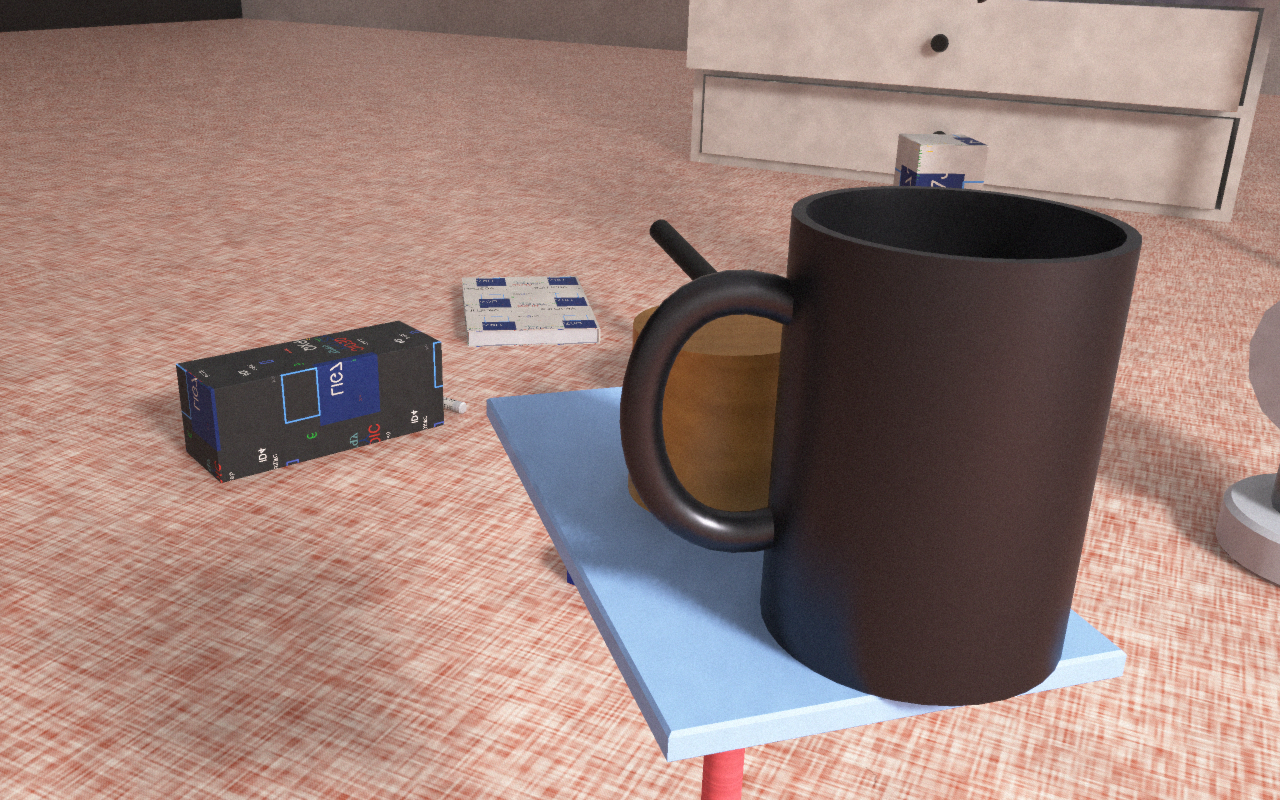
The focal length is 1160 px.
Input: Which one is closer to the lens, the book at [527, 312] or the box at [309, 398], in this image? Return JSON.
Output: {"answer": "box"}
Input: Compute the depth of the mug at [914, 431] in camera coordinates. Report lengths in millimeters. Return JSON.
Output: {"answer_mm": 235}
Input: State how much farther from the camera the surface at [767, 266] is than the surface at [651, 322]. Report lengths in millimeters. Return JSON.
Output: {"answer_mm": 1218}
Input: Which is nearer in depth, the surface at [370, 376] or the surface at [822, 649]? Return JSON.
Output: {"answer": "surface at [822, 649]"}
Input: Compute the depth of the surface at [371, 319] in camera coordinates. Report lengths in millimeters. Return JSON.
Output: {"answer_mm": 1221}
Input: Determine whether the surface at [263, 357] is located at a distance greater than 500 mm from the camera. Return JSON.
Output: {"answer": true}
